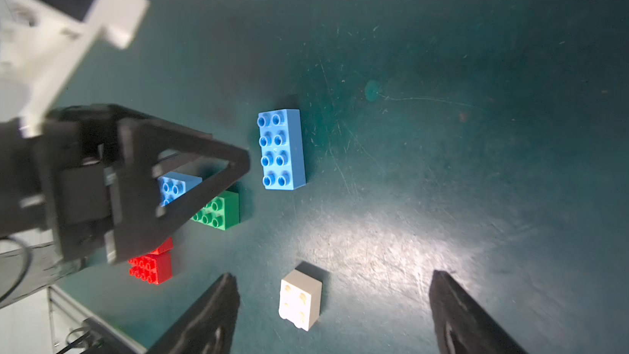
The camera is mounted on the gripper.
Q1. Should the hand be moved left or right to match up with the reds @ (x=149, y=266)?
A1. left

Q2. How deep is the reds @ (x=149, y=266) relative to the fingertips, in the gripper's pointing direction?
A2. approximately 0.169 m

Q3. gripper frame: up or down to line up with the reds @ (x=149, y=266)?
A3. down

